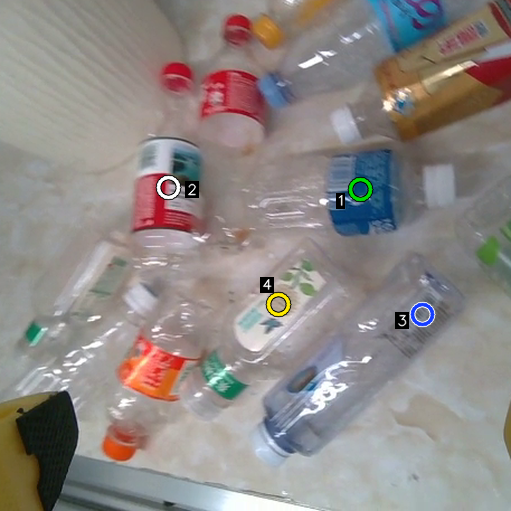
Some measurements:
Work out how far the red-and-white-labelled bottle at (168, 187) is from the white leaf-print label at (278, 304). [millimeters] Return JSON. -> {"answer_mm": 158}
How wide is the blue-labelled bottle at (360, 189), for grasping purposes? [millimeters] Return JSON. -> {"answer_mm": 65}
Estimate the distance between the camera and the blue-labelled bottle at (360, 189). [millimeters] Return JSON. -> {"answer_mm": 311}
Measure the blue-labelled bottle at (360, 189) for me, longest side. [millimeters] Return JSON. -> {"answer_mm": 166}
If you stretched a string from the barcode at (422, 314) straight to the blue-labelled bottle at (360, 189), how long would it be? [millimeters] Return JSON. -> {"answer_mm": 96}
